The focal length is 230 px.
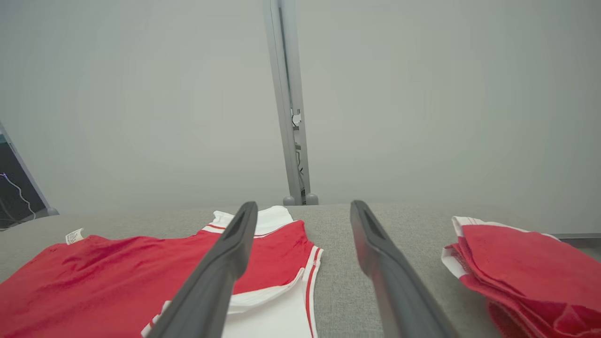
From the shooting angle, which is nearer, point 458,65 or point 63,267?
point 63,267

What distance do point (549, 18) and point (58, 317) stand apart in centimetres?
98.7

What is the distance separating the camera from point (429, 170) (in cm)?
66.1

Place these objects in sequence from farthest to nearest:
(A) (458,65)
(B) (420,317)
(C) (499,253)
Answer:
(A) (458,65)
(C) (499,253)
(B) (420,317)

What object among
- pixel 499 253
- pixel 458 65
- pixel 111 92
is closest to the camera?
pixel 499 253

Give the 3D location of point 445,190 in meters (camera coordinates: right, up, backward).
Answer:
(0.435, -0.016, -0.678)

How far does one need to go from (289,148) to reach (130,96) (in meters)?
0.50

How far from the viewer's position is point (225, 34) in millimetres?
594

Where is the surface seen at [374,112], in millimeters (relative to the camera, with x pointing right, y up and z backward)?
(203, 195, -624)

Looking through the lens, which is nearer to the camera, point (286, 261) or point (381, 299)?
point (381, 299)

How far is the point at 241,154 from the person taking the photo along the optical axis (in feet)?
2.34

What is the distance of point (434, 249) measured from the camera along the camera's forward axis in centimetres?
28.1

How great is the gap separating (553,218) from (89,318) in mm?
1072

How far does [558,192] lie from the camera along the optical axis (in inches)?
24.69

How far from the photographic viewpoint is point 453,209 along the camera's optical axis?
14.35 inches

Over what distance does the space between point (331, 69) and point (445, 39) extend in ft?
0.90

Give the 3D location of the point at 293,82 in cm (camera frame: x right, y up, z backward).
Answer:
(-1.6, 27.8, -62.6)

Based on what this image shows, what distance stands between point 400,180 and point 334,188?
0.643ft

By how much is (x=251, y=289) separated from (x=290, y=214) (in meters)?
0.17

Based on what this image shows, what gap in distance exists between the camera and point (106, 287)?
25.3 centimetres

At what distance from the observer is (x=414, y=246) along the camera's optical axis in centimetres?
28.9

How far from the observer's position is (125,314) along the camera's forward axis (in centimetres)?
21.2

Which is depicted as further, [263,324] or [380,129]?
[380,129]
